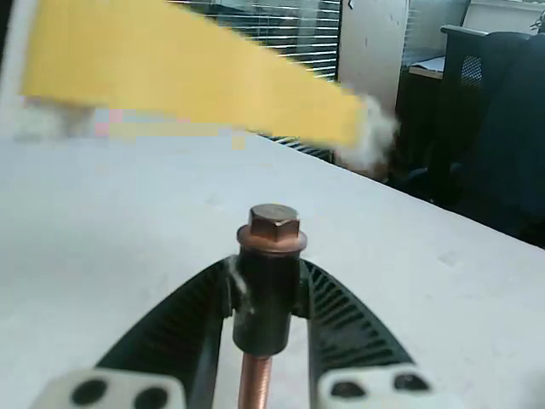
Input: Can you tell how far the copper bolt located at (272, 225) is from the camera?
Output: Around 12.3 centimetres.
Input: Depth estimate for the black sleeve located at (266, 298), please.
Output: Roughly 12.6 centimetres from the viewpoint.
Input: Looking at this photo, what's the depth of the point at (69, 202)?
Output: That's 39.8 centimetres.
